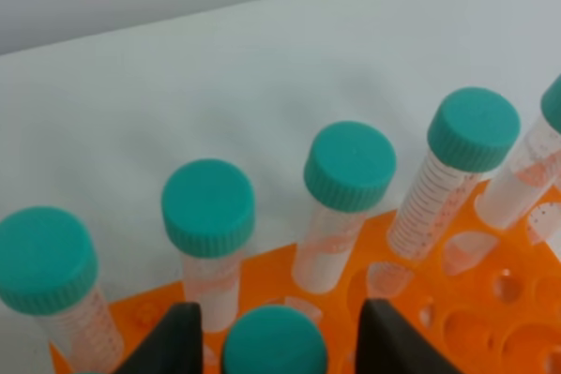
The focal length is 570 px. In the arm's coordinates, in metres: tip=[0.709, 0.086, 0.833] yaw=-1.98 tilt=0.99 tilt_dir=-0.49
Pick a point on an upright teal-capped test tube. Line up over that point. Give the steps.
Upright teal-capped test tube: at (275, 360)
Spot straight below the gripper: (281, 342)
Offset right in the picture ≈ -0.004 m
Offset up in the picture ≈ -0.011 m
Picture right, in the arm's axes = (cos(yaw), sin(yaw)) = (cos(-1.98), sin(-1.98)) = (-0.398, -0.917)
Picture up, in the arm's axes = (-sin(yaw), cos(yaw)) = (0.917, -0.398)
Move = offset right · picture right + offset up · picture up = -0.004 · (-0.398, -0.917) + (-0.011) · (0.917, -0.398) = (-0.008, 0.008) m
Target = tip + move = (0.709, 0.086) + (-0.008, 0.008) = (0.701, 0.094) m
Length of the move = √((-0.008)² + 0.008²) = 0.011 m
Lined up already (within 0.02 m)? 0.011 < 0.02, so yes
